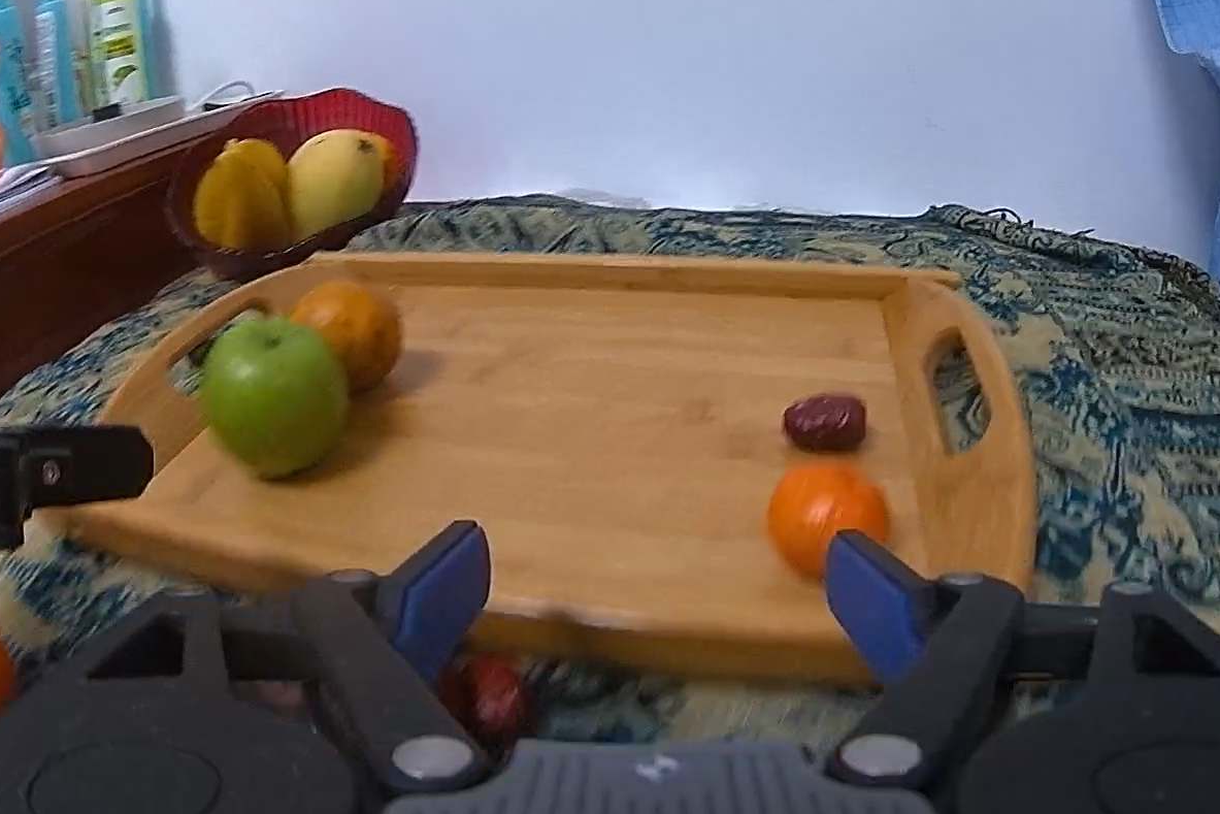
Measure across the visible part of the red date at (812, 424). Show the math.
Actual span ≈ 3.2 cm
Endpoints: (782, 424), (866, 424)
Span in the image = 866 − 782 = 84 px
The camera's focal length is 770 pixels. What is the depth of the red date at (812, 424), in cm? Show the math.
Depth = focal length × actual span / span in the image = 770 × 3.2 / 84 = 29.3 cm
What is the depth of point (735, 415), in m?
0.309
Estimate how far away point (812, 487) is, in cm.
22.1
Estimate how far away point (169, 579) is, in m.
0.234
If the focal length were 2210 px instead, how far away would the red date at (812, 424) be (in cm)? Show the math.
Depth = focal length × actual span / span in the image = 2210 × 3.2 / 84 = 84.2 cm
